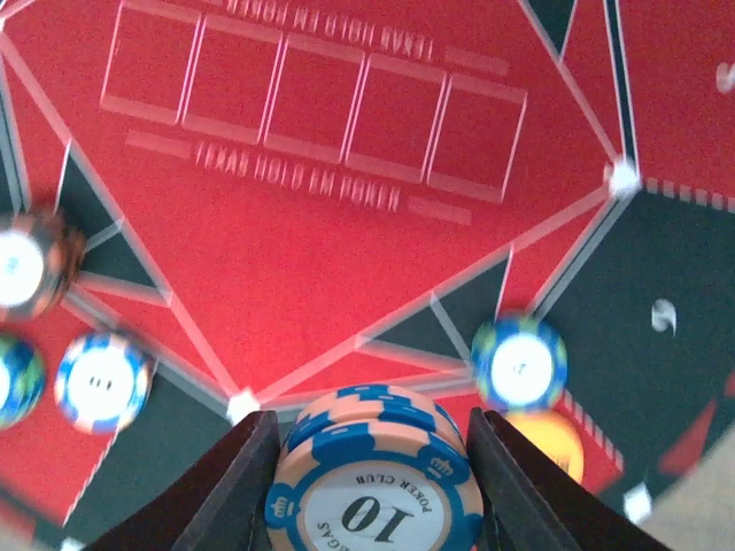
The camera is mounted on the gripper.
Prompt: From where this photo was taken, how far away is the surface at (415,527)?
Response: approximately 3.2in

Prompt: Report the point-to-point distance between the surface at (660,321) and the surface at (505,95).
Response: approximately 5.0in

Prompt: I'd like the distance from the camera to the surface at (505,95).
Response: approximately 7.8in

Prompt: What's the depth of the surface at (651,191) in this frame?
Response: approximately 7.9in

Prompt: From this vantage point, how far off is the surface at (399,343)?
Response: approximately 8.1in

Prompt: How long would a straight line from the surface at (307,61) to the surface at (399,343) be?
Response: approximately 5.2in

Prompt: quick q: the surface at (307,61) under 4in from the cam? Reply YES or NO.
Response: NO

